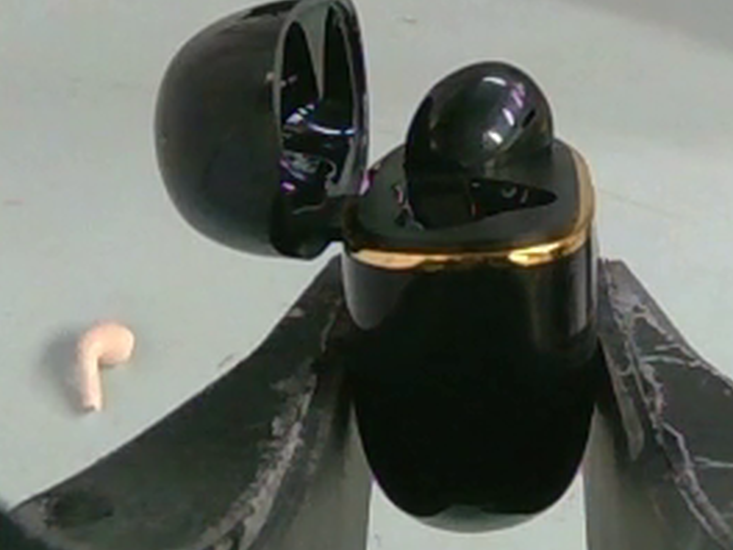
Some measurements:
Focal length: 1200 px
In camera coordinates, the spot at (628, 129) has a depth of 0.511 metres.
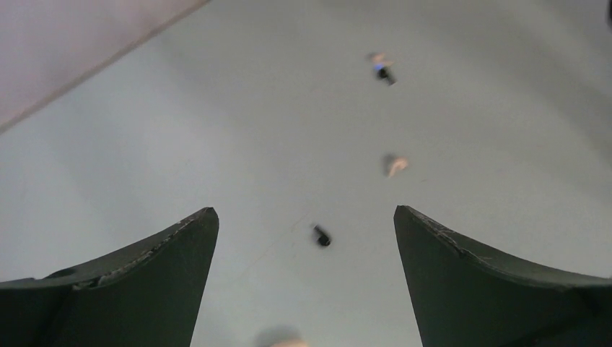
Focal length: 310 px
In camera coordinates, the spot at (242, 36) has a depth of 0.511 metres.
